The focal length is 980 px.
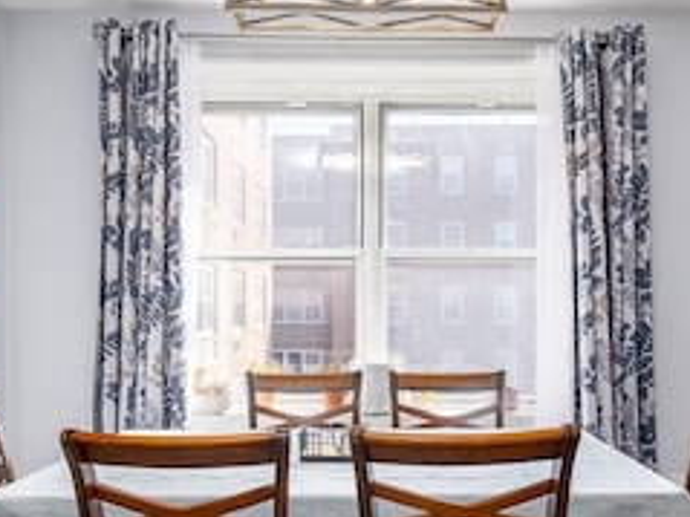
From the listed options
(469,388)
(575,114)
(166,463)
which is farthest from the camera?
(575,114)

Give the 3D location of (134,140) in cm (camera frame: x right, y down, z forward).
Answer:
(-87, -48, 413)

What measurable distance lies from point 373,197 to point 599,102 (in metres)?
1.05

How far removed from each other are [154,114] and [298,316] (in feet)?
3.52

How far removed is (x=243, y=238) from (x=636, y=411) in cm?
187

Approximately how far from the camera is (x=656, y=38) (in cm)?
424

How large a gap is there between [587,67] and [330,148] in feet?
3.83

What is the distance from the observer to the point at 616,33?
4.14m

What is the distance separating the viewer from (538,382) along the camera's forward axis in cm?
411

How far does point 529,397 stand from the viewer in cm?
433

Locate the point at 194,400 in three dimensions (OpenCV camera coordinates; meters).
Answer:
(-0.67, 0.64, 4.34)

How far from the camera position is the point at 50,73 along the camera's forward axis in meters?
4.29

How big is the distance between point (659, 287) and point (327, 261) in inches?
57.3

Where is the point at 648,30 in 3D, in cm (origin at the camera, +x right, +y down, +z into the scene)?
(131, -97, 424)

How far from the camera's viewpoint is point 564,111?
414 centimetres

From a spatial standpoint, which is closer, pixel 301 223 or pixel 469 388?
pixel 469 388

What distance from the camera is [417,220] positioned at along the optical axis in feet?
14.4

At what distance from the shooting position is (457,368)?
4.37 metres

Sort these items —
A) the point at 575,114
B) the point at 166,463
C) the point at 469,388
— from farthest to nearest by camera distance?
1. the point at 575,114
2. the point at 469,388
3. the point at 166,463

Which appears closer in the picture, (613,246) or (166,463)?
(166,463)

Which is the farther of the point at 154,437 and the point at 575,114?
the point at 575,114

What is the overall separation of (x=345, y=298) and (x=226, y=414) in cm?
74

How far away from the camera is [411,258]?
4.39m
